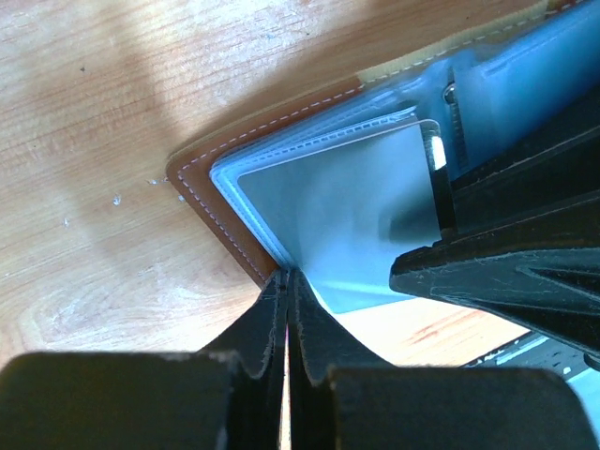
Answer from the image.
What's the camera's distance to the spot at (110, 261) in millimeters? A rough figure will do. Just the number.

122

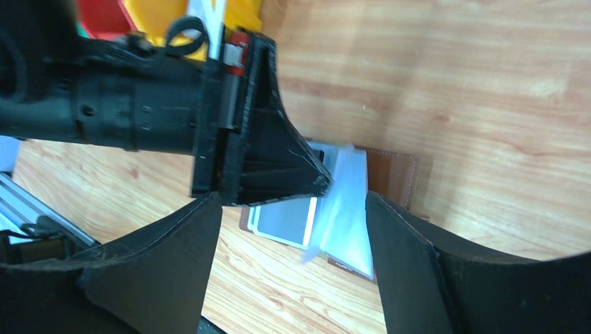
What's the camera's distance to the spot at (585, 181) in millimeters? A rough figure will do. Just the number.

190

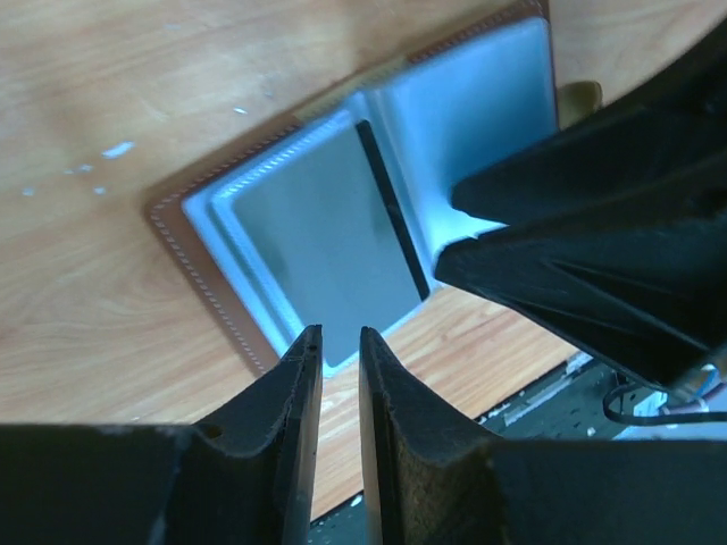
What's the camera's distance to the spot at (453, 59) in millimeters? A rough figure will do. Just the number.

169

